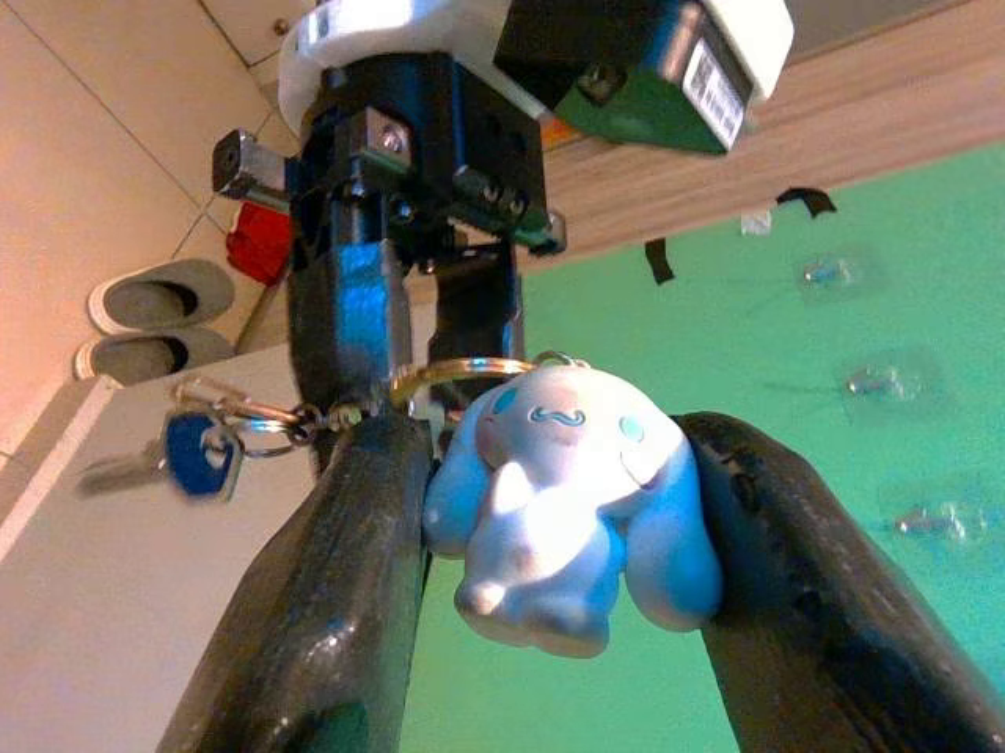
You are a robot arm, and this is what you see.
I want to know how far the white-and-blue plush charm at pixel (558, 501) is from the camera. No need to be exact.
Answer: 3 inches
